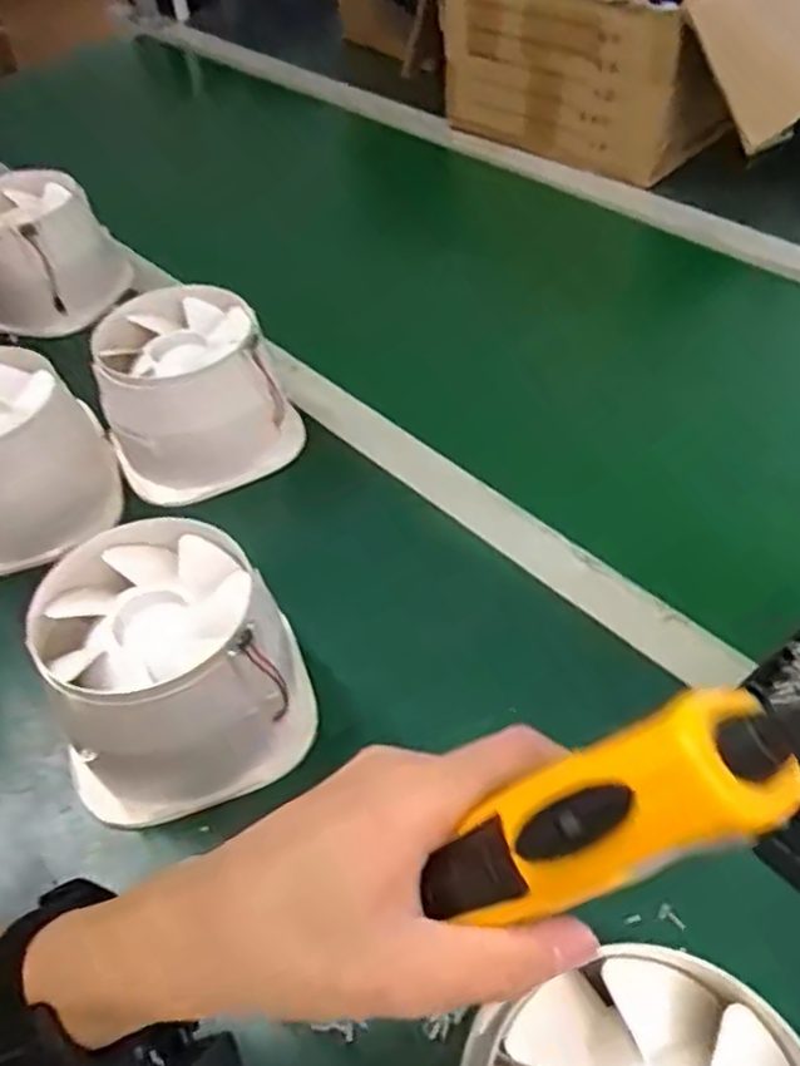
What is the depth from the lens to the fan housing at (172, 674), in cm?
44.8
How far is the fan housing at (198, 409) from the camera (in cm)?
62.1
